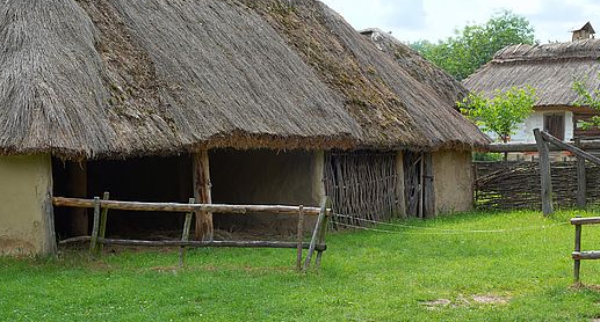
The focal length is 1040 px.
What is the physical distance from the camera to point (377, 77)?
20.1 meters

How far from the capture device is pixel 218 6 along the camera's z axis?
59.3 ft

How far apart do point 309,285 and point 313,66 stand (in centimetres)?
836

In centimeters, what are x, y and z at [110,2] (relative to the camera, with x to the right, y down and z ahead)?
(-289, -242, 1585)

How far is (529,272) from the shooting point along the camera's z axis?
36.7 feet

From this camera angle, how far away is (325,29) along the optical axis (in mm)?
20731

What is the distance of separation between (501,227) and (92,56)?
692 centimetres

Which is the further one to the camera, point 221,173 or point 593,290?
point 221,173

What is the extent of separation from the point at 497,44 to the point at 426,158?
32900 mm

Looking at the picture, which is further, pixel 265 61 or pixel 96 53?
pixel 265 61

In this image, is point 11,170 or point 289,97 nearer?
point 11,170

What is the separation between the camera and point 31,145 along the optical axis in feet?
39.4

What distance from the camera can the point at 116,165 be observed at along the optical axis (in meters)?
19.4

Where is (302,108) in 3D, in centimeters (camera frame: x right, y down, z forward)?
(4, -83, 1644)

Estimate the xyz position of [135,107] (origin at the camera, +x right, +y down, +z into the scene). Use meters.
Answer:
(-2.20, -0.72, 13.85)

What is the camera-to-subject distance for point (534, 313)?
8.70 metres

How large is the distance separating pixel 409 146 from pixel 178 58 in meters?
4.77

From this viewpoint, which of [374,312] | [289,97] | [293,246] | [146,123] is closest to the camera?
[374,312]

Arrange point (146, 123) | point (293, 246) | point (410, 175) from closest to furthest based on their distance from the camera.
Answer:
point (293, 246) → point (146, 123) → point (410, 175)

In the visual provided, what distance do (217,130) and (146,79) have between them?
1.31m

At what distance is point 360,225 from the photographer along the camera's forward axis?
1761 cm

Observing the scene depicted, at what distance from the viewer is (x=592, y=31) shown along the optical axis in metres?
36.9

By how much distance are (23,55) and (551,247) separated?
714 cm
